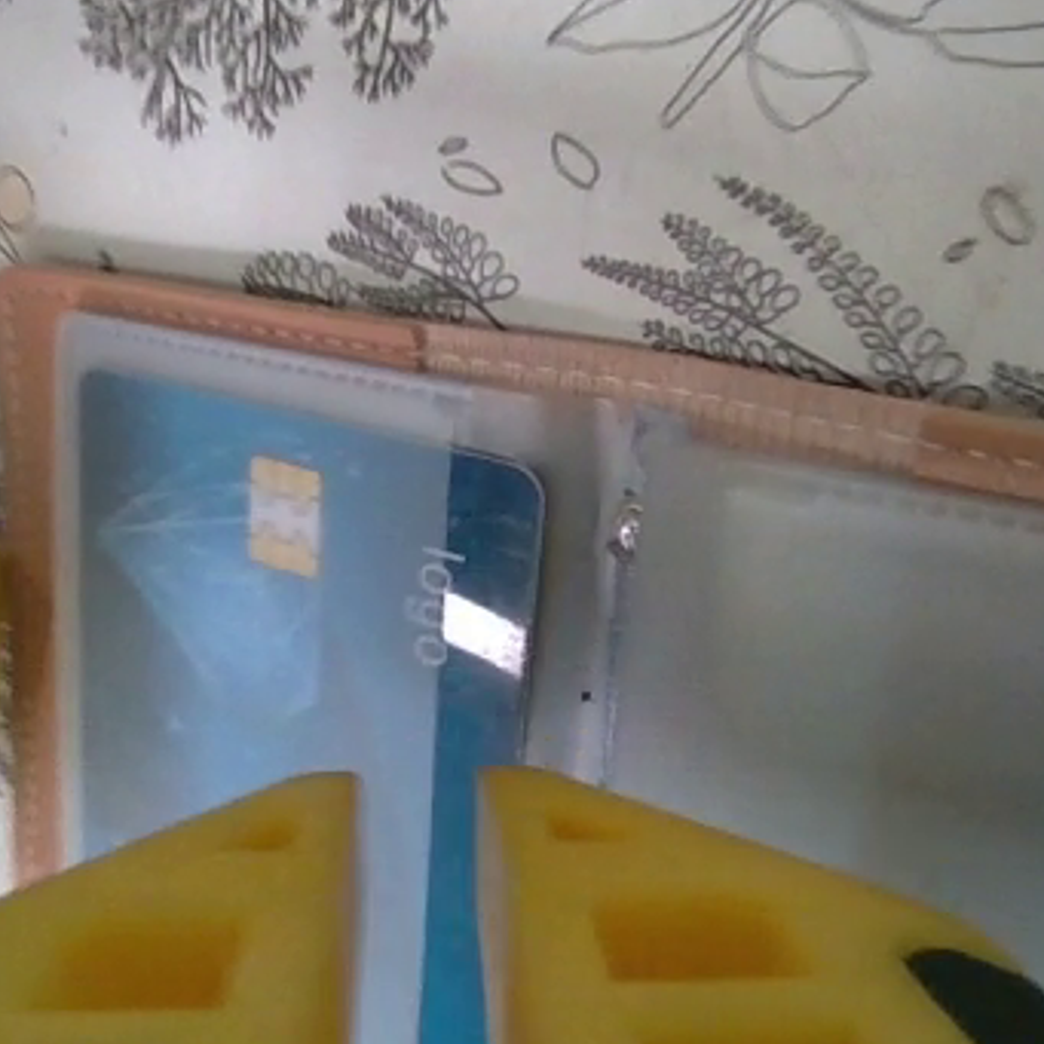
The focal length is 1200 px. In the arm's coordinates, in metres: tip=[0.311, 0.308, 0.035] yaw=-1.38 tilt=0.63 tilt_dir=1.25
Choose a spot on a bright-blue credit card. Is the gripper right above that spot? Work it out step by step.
Bright-blue credit card: at (307, 586)
Going straight down, the gripper lands at: (551, 716)
Gap right in the image ≈ -0.027 m
Gap up in the image ≈ 0.009 m
Image right, in the arm's axes = (cos(yaw), sin(yaw)) = (cos(-1.38), sin(-1.38)) = (0.190, -0.982)
Image up, in the arm's axes = (-sin(yaw), cos(yaw)) = (0.982, 0.190)
Move = gap right × image right + gap up × image up = -0.027 × (0.190, -0.982) + 0.009 × (0.982, 0.190) = (0.004, 0.028) m
New position = tip + move = (0.311, 0.308) + (0.004, 0.028) = (0.315, 0.336) m
Distance to move = √(0.004² + 0.028²) = 0.028 m
Lined up (within 0.02 m)? 0.028 ≥ 0.02, so no
